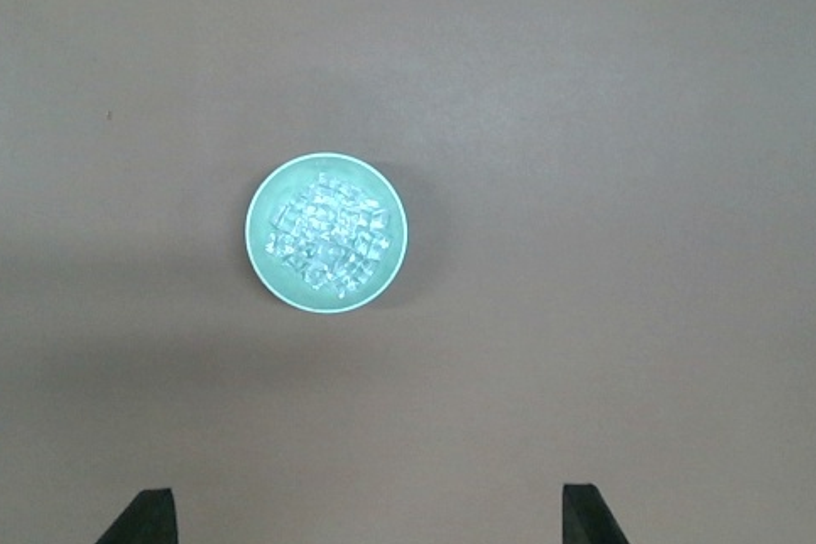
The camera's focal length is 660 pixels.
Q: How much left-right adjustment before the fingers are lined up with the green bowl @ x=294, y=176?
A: 8.7 centimeters to the left
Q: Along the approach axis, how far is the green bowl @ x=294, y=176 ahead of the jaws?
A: roughly 41.4 centimeters
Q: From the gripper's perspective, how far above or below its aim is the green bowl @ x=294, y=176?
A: 8.4 centimeters up
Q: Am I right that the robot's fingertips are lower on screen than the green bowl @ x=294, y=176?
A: yes
